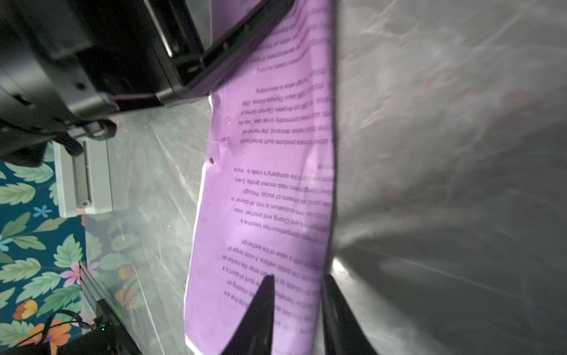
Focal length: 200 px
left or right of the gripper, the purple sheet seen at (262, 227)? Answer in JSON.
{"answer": "left"}

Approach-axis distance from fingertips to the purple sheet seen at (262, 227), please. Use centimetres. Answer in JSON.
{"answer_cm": 3.9}

